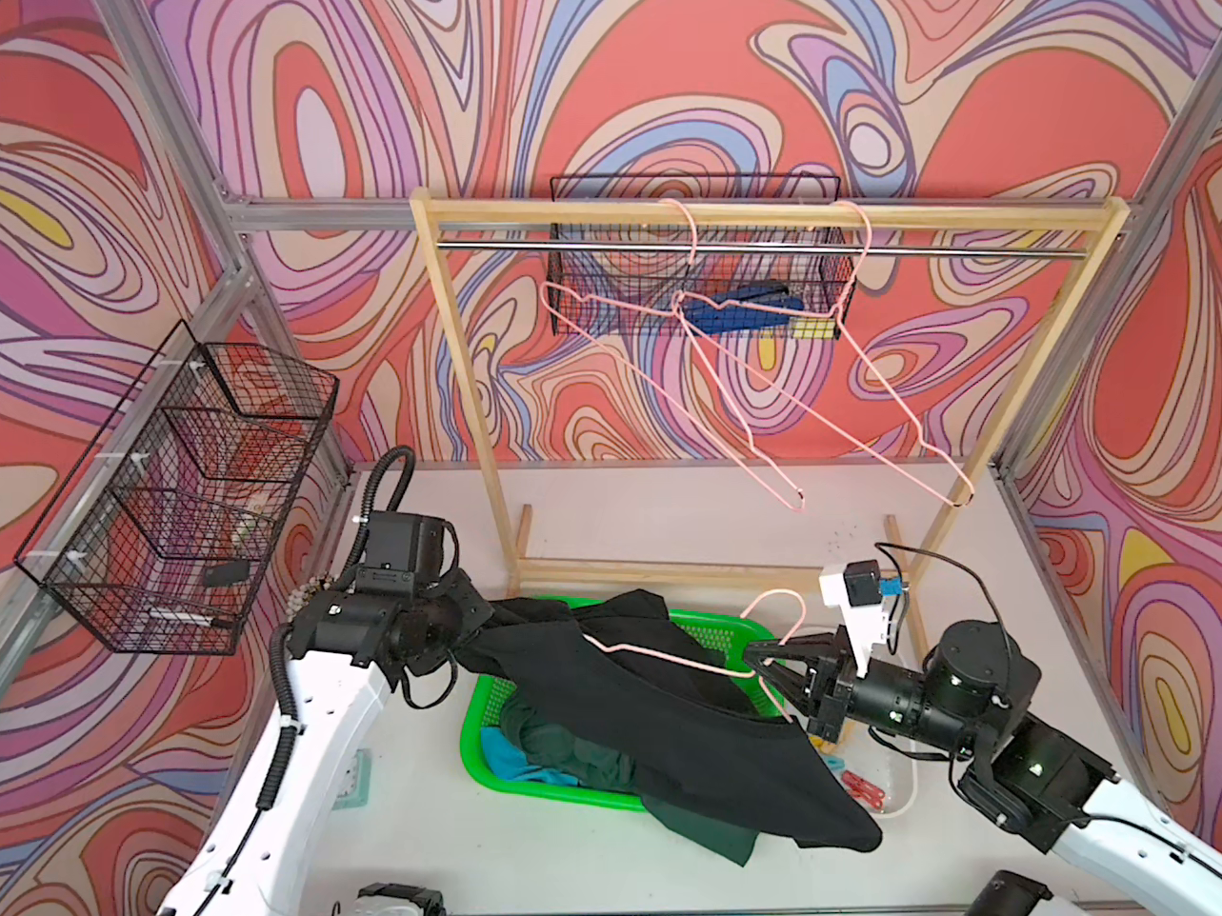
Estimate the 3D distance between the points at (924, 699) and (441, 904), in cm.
50.6
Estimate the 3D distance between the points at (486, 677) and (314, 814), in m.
0.42
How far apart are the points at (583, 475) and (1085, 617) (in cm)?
84.5
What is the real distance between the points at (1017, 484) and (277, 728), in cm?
124.0
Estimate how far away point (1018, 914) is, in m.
0.65
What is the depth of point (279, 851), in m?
0.41
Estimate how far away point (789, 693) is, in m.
0.63
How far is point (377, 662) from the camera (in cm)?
50.3
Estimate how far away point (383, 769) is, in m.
0.89
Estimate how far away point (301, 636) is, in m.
0.51
